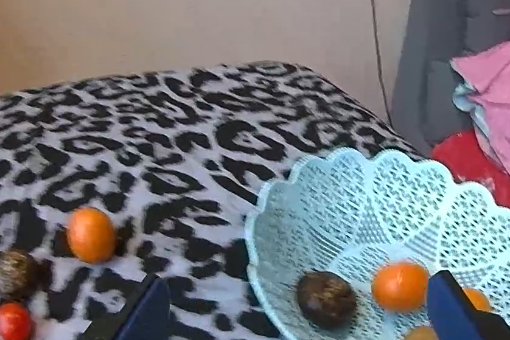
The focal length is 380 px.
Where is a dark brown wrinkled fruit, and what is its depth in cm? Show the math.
Position in the image: (326, 299)
Endpoints: (297, 300), (356, 300)
Size in pixels = 356 - 297 = 59 px
Real size ≈ 3.7 cm
Distance = focal length × real size / size in pixels = 380 × 3.7 / 59 = 23.8 cm
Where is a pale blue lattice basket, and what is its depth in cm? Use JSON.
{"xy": [347, 214], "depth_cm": 30.5}
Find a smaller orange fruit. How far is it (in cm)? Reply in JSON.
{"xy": [400, 283], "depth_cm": 23.2}
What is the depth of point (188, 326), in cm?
22.0
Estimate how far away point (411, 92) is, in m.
1.404
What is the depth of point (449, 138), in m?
1.304
